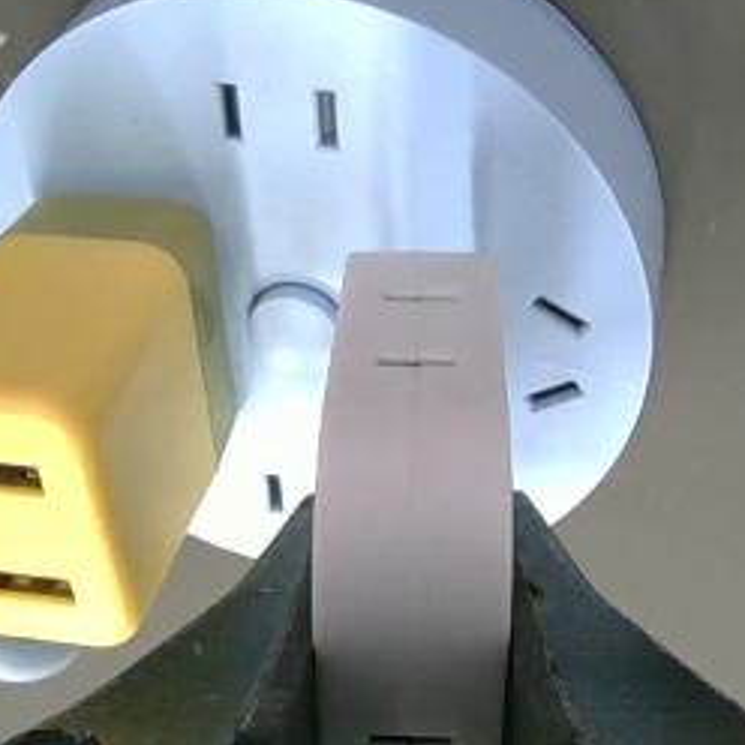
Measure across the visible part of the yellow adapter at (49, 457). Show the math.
Real size ≈ 5.7 cm
Edges: (31, 637), (75, 200)
Size in the image = √((75 − 31)² + (637 − 200)²) = 439 px
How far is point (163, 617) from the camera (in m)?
0.267
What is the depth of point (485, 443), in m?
0.101
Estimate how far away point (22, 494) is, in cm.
13.2
